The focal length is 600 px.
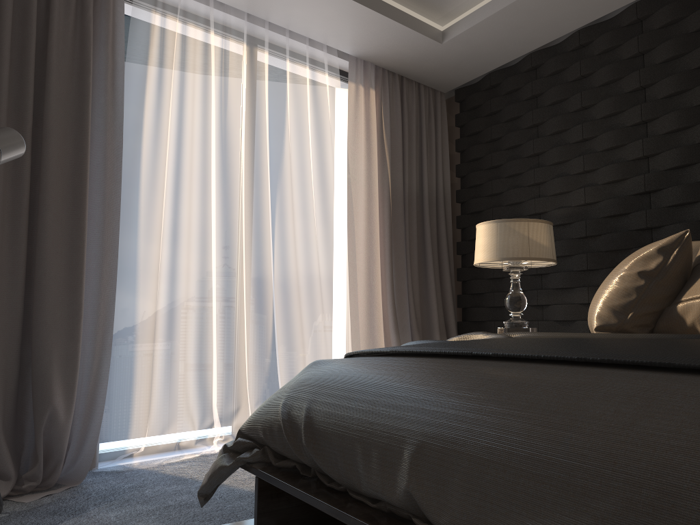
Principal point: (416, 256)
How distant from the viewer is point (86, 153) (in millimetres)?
2756

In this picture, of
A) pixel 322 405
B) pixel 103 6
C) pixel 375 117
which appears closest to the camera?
pixel 322 405

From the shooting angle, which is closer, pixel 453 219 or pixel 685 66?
pixel 685 66

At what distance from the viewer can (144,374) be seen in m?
2.96

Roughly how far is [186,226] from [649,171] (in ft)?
8.30

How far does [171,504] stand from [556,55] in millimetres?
3289

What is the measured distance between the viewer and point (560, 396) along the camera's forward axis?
1.07 metres

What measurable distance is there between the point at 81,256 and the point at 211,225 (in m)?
0.71

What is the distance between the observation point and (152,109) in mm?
3137

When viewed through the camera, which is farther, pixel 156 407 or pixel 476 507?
pixel 156 407

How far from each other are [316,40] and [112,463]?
2.71 metres

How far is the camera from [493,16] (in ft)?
11.7

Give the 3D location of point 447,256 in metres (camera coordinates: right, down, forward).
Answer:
(0.23, 0.00, 4.52)

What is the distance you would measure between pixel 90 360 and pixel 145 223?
73 centimetres

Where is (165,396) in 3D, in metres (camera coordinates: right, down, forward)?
(-1.29, 0.72, 3.09)

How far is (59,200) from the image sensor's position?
267 cm

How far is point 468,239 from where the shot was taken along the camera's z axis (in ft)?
14.6

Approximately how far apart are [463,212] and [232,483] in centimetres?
263

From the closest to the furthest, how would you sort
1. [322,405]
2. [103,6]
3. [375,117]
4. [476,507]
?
[476,507]
[322,405]
[103,6]
[375,117]

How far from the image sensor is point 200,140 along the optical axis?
3.29 m

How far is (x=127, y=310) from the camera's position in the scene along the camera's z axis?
9.69ft

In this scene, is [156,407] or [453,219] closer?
[156,407]

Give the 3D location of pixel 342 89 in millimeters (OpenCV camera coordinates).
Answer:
(-565, -1274, 4598)
